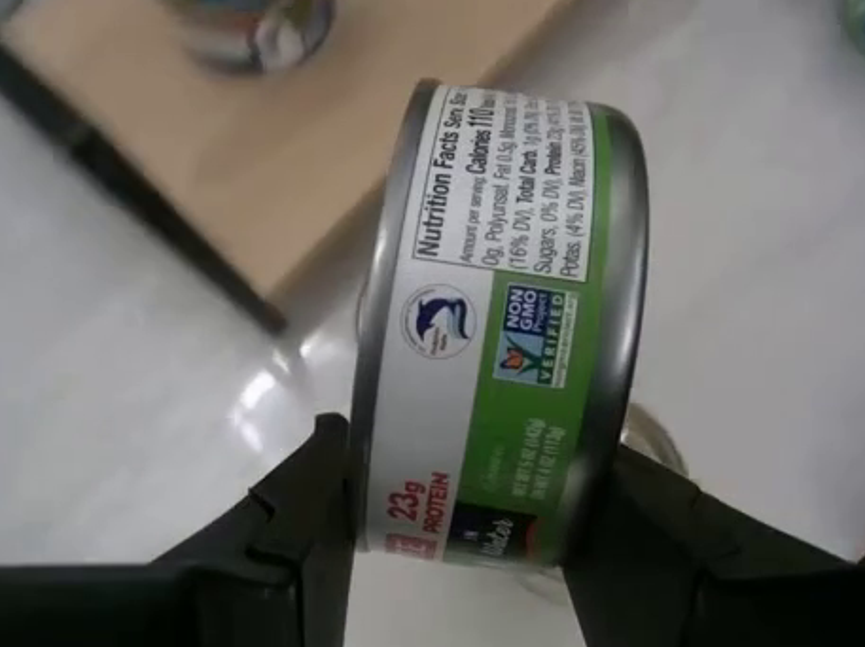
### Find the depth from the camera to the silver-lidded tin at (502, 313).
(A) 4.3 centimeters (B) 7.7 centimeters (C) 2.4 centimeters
(B) 7.7 centimeters

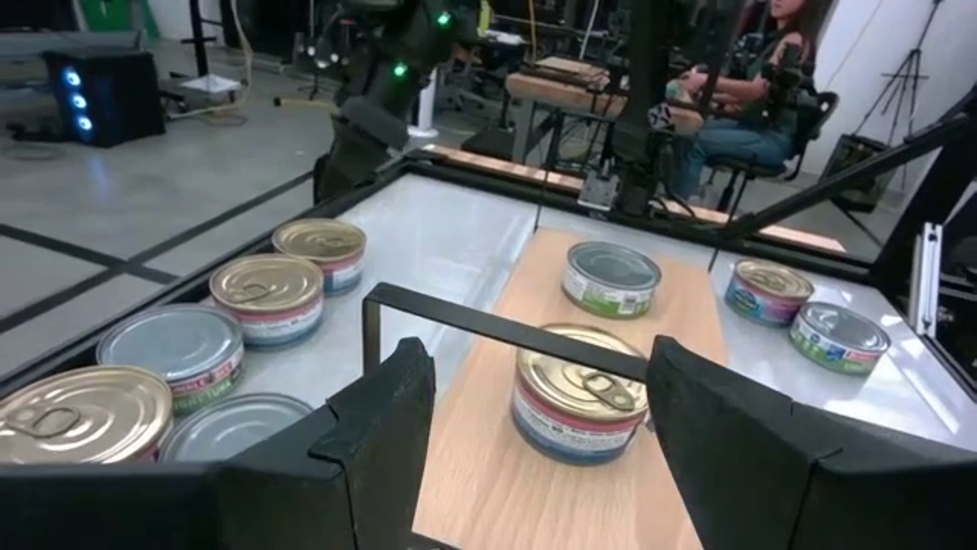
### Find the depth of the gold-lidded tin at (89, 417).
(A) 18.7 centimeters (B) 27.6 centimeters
(B) 27.6 centimeters

